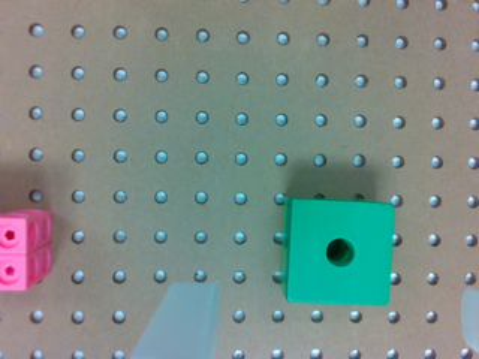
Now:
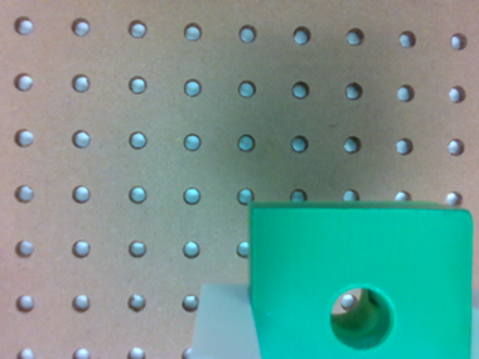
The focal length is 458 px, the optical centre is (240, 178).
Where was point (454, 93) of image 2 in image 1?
[435, 121]
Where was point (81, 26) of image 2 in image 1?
[161, 74]
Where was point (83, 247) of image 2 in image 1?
[161, 235]
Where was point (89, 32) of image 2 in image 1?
[167, 79]
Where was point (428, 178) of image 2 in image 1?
[416, 185]
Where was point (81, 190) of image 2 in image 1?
[160, 194]
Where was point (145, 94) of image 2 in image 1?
[207, 124]
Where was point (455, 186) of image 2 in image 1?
[436, 191]
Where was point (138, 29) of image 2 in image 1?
[202, 76]
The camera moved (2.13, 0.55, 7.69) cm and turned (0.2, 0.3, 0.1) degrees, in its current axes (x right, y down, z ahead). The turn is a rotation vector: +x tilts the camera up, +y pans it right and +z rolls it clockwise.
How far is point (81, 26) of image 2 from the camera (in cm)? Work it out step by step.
Same point in image 1: (161, 74)
Lens distortion: small
With the camera's turn undone = (161, 74) rotated by (-0.2, -0.3, -0.1) degrees = (158, 76)
Disparity in x = 158 - 81 = 77 px
Pixels from centre = 158 - 240 = -82 px
Depth = (focal length * move right - pixels from centre * move ahead) / disparity = (458 * 2.13 - (-82) * 7.69) / 77 = (975.54 - (-630.58)) / 77 = 1606.12 / 77 = 20.9 cm
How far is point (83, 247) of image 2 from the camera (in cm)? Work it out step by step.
Same point in image 1: (161, 235)
Lens distortion: small
With the camera's turn undone = (161, 235) rotated by (-0.2, -0.3, -0.1) degrees = (159, 237)
Disparity in x = 159 - 83 = 76 px
Pixels from centre = 159 - 240 = -81 px
Depth = (focal length * move right - pixels from centre * move ahead) / disparity = (458 * 2.13 - (-81) * 7.69) / 76 = (975.54 - (-622.89)) / 76 = 1598.43 / 76 = 21.0 cm
